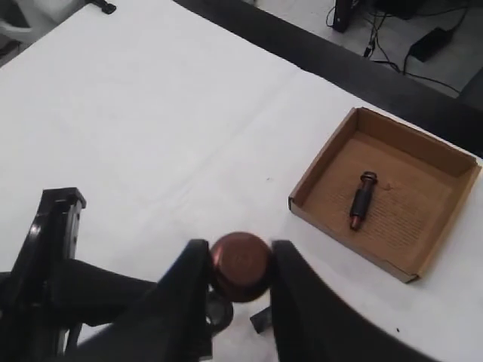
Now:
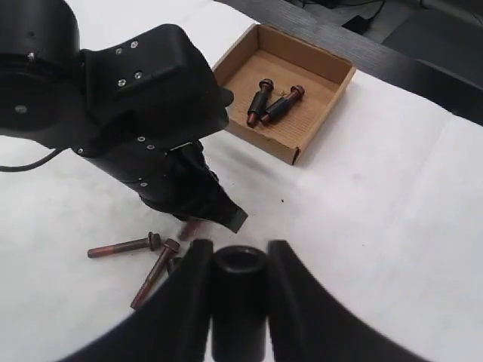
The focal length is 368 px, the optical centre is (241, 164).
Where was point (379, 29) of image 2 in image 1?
[463, 39]
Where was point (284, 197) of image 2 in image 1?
[400, 325]
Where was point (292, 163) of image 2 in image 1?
[406, 282]
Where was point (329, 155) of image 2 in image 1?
[449, 271]
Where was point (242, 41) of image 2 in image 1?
[342, 130]
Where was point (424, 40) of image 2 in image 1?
out of view
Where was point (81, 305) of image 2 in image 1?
out of view
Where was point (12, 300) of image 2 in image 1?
out of view
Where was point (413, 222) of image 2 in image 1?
out of view
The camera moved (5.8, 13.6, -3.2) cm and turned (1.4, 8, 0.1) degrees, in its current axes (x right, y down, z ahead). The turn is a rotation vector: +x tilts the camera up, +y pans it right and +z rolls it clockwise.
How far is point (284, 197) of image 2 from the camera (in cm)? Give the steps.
Match in image 1: (400, 325)
Lens distortion: small
With the camera's turn undone = (400, 325) rotated by (-1.4, -8, -0.1) degrees = (344, 327)
Disparity in y = 327 − 197 = 130 px
Pixels from centre = 327 − 164 = 163 px
Depth = (focal length × move down − pixels from centre × move ahead) ÷ disparity = (368 × 13.6 − 163 × (-3.2)) ÷ 130 = (5004.8 − (-521.6)) ÷ 130 = 5526.4 ÷ 130 = 42.5 cm
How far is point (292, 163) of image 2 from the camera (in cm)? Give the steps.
Match in image 1: (406, 282)
Lens distortion: small
With the camera's turn undone = (406, 282) rotated by (-1.4, -8, -0.1) degrees = (349, 286)
Disparity in y = 286 − 163 = 123 px
Pixels from centre = 286 − 164 = 122 px
Depth = (focal length × move down − pixels from centre × move ahead) ÷ disparity = (368 × 13.6 − 122 × (-3.2)) ÷ 123 = (5004.8 − (-390.4)) ÷ 123 = 5395.2 ÷ 123 = 43.9 cm
